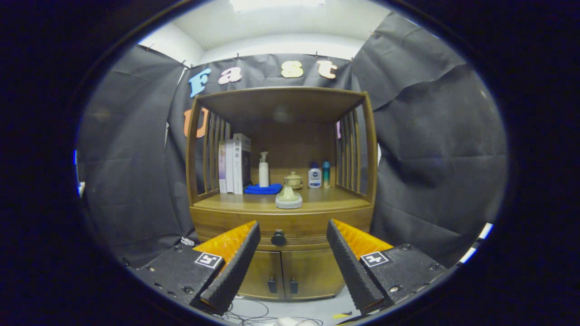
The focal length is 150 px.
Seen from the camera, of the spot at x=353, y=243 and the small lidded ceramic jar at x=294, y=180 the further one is the small lidded ceramic jar at x=294, y=180.
